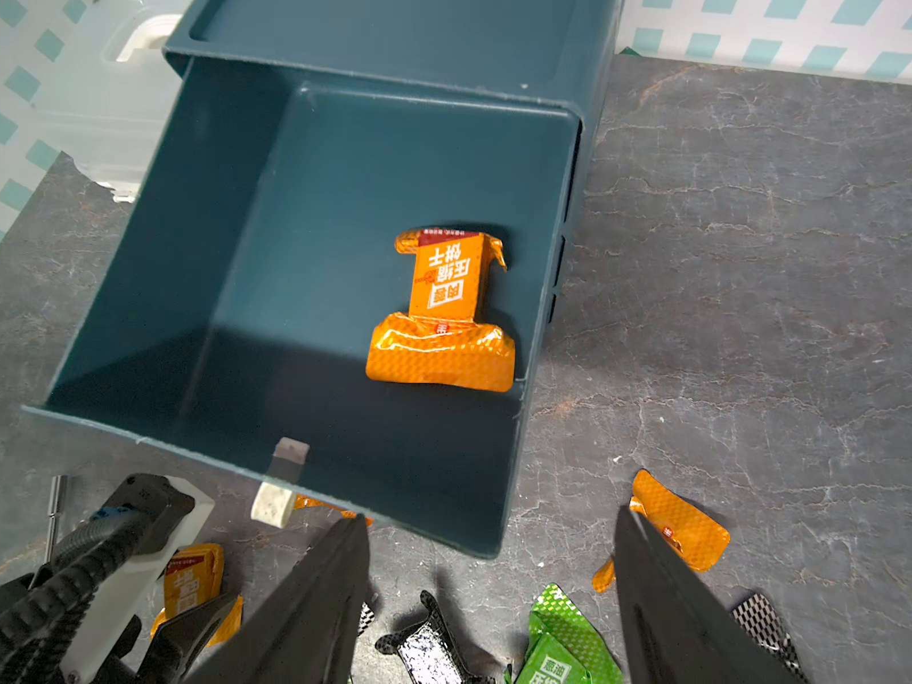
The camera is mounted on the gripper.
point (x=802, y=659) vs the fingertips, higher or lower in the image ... lower
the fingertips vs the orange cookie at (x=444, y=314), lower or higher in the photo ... lower
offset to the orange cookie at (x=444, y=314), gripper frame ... left: 0.020 metres, then up: 0.015 metres, then forward: 0.099 metres
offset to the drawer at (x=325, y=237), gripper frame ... left: 0.090 metres, then up: 0.036 metres, then forward: 0.148 metres
